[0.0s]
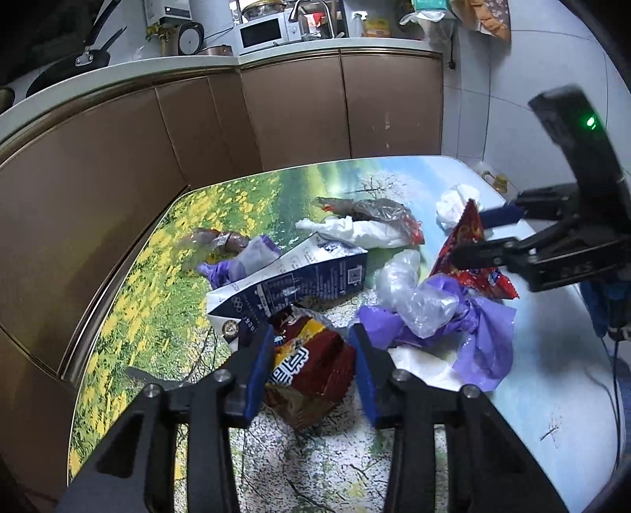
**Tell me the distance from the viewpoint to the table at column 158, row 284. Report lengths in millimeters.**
259 mm.

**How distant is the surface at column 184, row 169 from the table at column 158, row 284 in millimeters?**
450 mm.

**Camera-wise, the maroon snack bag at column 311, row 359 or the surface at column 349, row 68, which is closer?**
The maroon snack bag at column 311, row 359.

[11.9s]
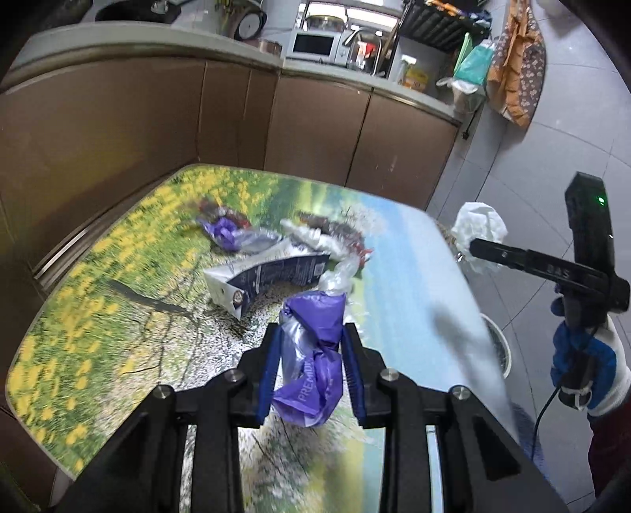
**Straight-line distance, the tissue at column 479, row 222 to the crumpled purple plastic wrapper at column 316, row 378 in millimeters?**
216 mm.

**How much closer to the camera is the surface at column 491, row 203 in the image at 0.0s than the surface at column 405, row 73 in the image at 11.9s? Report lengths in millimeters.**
836 mm.

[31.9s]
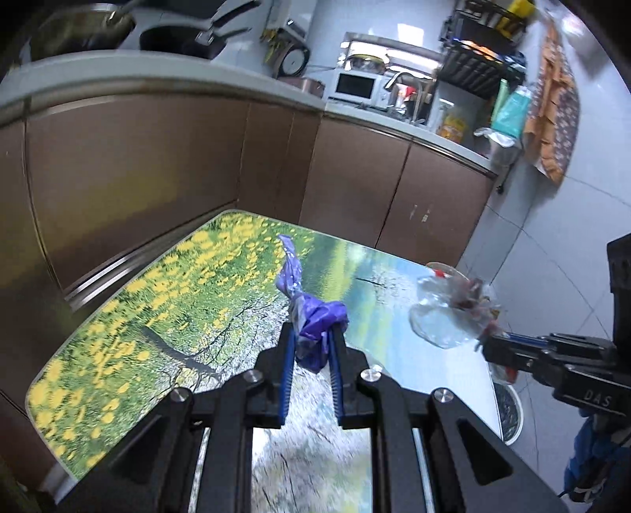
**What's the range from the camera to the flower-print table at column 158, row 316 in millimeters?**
269 mm.

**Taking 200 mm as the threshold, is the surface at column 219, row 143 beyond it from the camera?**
Yes.

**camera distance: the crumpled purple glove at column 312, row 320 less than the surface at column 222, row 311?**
Yes.

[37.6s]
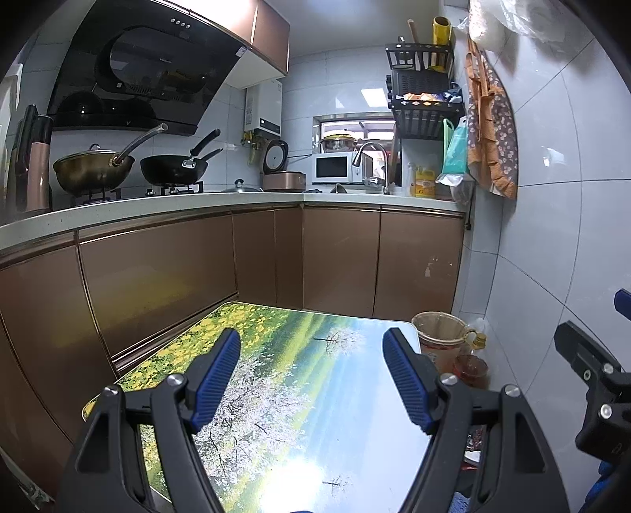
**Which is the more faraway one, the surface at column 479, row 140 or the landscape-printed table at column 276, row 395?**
The surface at column 479, row 140.

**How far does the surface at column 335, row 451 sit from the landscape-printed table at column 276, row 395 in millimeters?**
153 mm.

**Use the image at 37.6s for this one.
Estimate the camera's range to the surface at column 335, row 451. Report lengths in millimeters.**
269 mm.

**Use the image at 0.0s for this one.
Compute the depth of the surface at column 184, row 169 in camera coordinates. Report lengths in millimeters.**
565 mm.

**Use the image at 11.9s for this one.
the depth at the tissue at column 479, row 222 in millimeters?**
198 mm.

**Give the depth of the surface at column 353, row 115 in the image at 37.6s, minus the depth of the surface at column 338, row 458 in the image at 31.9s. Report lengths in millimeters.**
1489 mm.

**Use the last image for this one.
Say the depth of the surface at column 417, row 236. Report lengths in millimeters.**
1172 mm.

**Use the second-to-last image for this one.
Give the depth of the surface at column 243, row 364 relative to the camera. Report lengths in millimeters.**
248 mm.

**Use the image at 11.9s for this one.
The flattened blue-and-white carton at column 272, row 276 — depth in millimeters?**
235 mm.

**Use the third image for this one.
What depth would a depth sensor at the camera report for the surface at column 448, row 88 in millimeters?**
1098 mm.

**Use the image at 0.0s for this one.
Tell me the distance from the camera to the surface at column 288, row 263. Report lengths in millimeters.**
178 mm.

